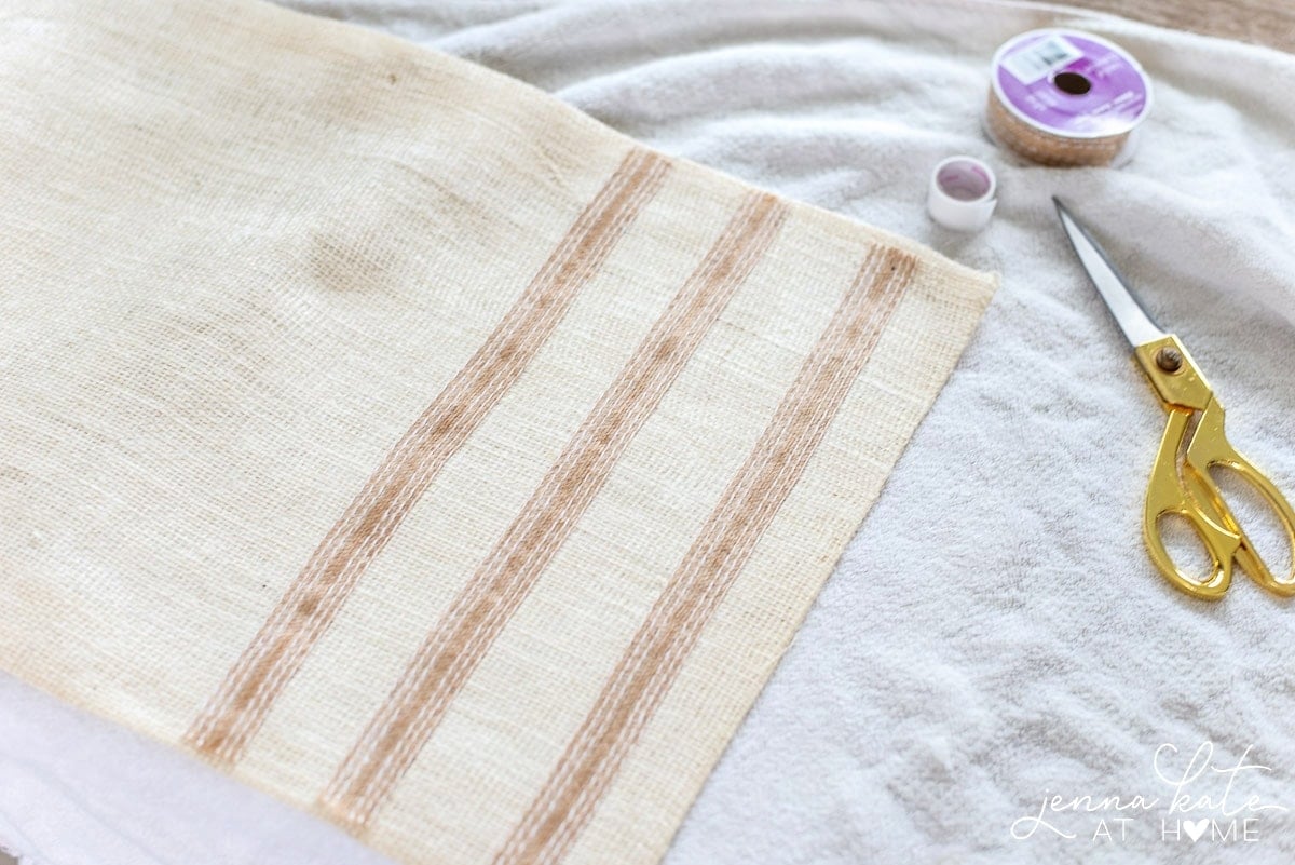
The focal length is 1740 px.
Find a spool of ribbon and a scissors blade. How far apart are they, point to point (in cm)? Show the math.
Spool of ribbon: at (1066, 98), depth ≈ 80.5 cm
Scissors blade: at (1108, 283), depth ≈ 76.3 cm
Offset in the image plane ≈ 8.9 cm
Depth offset = 80.5 - 76.3 = 4.2 cm
Total distance = sqrt(offset in the image plane^2 + depth offset^2) = sqrt(8.9^2 + 4.2^2) = 9.8 cm
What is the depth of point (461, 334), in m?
0.729
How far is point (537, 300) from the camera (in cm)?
74.3
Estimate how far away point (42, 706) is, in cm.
66.1
